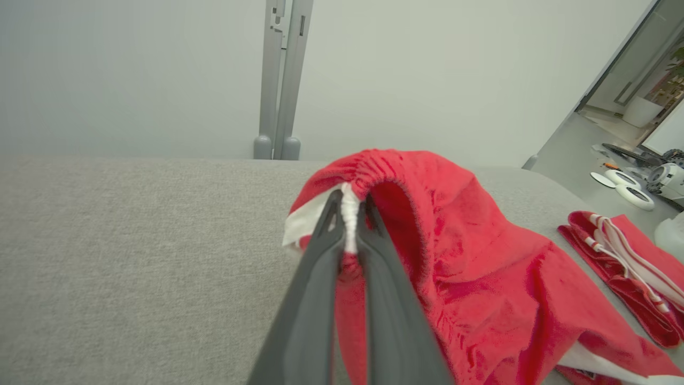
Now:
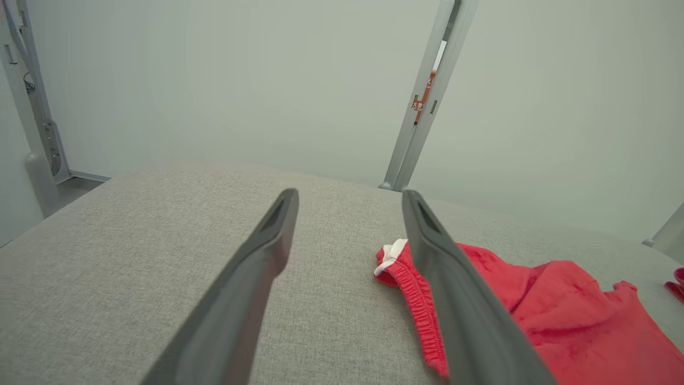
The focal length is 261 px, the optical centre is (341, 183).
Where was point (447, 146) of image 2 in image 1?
[330, 78]
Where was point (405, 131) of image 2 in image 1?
[271, 61]
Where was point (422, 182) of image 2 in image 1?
[308, 127]
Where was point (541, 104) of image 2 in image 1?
[433, 15]
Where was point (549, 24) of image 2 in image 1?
out of view
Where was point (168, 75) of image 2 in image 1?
out of view
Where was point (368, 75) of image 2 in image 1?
out of view
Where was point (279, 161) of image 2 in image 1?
[97, 126]
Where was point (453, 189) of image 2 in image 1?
[346, 130]
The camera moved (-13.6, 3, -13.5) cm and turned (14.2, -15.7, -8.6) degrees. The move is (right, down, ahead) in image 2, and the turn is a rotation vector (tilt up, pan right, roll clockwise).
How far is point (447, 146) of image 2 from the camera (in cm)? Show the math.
In image 1: (330, 78)
Lens distortion: small
Corrected for the turn = (330, 78) rotated by (-14.2, 15.7, 8.6) degrees = (412, 150)
Parallax in x = 412 - 447 = -35 px
Pixels from centre = 412 - 341 = 71 px
Depth = (focal length · move right - pixels from centre · move ahead) / parallax = (261 · (-13.6) - 71 · (-13.5)) / (-35) = (-3549.6 - (-958.5)) / (-35) = -2591.1 / (-35) = 74.0 cm
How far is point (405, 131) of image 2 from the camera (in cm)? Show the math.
In image 1: (271, 61)
Lens distortion: small
Corrected for the turn = (271, 61) rotated by (-14.2, 15.7, 8.6) degrees = (359, 132)
Parallax in x = 359 - 405 = -46 px
Pixels from centre = 359 - 341 = 18 px
Depth = (focal length · move right - pixels from centre · move ahead) / parallax = (261 · (-13.6) - 18 · (-13.5)) / (-46) = (-3549.6 - (-243)) / (-46) = -3306.6 / (-46) = 71.9 cm
